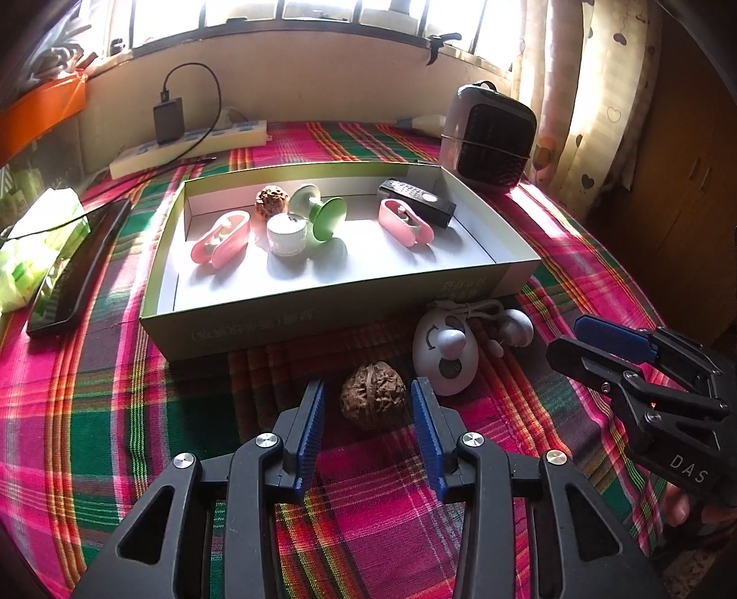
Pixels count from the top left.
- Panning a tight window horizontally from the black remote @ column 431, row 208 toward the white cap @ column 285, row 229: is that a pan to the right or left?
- left
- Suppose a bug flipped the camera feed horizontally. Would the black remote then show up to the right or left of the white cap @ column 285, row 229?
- left
